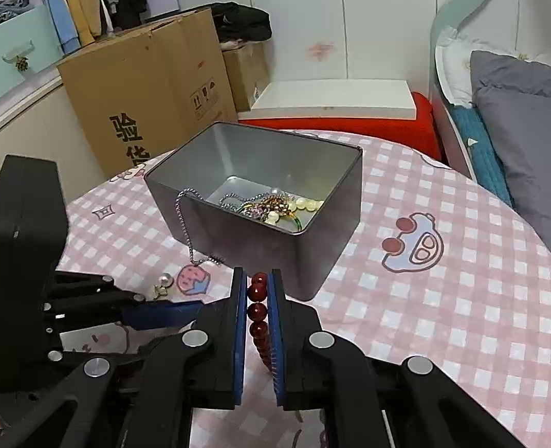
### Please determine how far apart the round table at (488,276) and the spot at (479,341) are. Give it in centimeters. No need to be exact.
Approx. 5 cm.

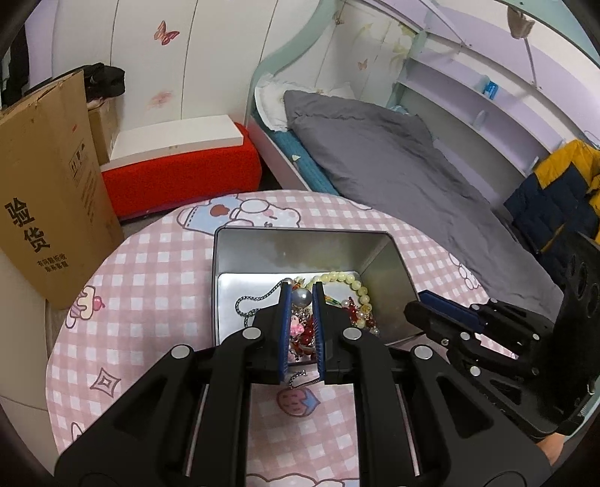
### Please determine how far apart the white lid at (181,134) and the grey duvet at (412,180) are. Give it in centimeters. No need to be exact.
Approx. 104 cm.

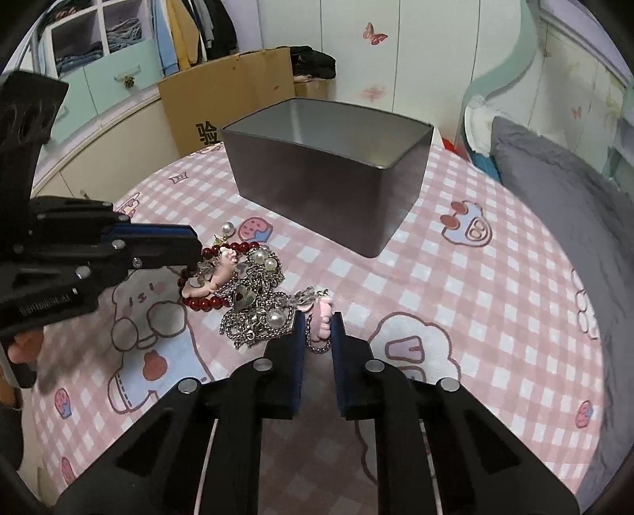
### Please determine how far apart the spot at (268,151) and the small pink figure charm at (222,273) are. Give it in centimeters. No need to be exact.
Approx. 9 cm.

